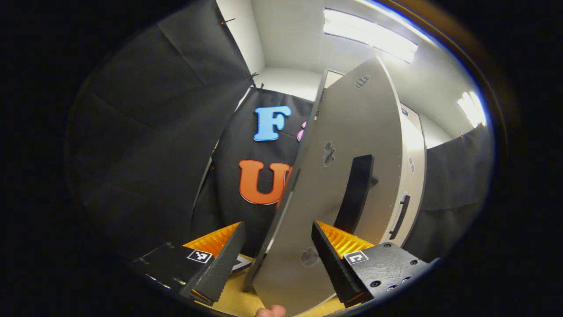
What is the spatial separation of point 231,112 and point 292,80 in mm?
1540

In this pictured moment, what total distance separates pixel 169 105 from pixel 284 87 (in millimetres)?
1822

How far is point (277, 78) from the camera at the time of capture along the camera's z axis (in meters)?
1.939

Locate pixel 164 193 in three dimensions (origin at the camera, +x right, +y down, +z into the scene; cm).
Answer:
(-57.5, 18.4, 50.1)

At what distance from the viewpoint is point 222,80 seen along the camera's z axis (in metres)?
0.690

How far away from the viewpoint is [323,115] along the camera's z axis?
1.078ft

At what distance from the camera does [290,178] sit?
1.029 ft

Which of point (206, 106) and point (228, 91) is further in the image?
point (228, 91)

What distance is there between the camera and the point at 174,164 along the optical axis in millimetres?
541

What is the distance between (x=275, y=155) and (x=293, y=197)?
0.594m

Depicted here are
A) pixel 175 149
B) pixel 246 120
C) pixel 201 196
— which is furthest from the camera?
pixel 246 120

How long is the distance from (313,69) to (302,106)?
159.8 cm

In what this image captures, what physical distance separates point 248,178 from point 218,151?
0.286 meters

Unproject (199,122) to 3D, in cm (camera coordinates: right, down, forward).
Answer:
(-43.3, -23.5, 64.1)

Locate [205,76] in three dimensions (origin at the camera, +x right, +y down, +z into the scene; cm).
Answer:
(-40.4, -51.7, 54.9)

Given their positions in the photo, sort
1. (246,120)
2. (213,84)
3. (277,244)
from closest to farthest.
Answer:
(277,244), (213,84), (246,120)

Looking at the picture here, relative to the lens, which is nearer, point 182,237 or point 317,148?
point 317,148

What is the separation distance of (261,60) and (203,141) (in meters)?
2.137

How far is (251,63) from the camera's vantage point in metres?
1.595

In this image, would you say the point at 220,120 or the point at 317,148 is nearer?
the point at 317,148

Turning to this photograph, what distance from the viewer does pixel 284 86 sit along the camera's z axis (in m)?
1.884

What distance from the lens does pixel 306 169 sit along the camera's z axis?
0.977ft

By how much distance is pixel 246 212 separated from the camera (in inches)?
30.01
